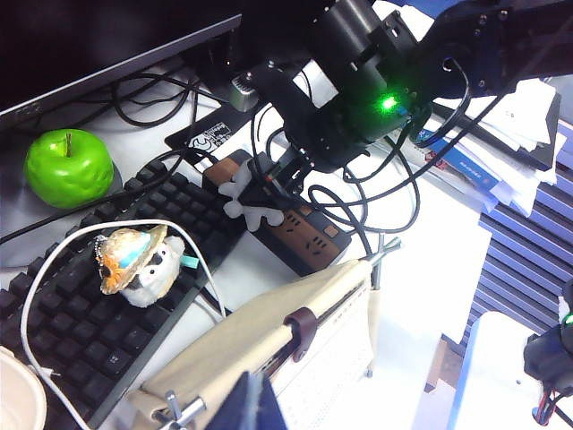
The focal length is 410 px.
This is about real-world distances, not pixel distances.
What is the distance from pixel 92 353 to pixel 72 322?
0.109 ft

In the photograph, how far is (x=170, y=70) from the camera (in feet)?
2.14

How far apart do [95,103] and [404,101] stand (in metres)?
0.42

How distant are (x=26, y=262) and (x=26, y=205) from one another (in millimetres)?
71

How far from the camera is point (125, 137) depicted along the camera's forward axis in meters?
0.55

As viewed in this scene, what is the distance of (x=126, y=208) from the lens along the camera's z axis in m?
0.43

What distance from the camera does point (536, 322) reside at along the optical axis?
1.11 metres

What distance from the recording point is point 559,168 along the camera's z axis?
0.85 m

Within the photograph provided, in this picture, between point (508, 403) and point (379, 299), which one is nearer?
point (379, 299)

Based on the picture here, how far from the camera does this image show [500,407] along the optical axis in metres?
0.43

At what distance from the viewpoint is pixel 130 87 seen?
0.59 m

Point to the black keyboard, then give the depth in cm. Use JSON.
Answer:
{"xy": [81, 313], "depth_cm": 35.1}

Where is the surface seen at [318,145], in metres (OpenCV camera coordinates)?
(0.023, -0.066, 0.382)

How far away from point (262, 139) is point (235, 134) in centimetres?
4.0

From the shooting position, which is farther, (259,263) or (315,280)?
(259,263)

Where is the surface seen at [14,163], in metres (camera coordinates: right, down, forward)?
(-0.317, -0.060, 0.463)

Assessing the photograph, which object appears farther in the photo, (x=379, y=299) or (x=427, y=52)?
(x=379, y=299)

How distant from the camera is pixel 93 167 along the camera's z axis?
0.41 m
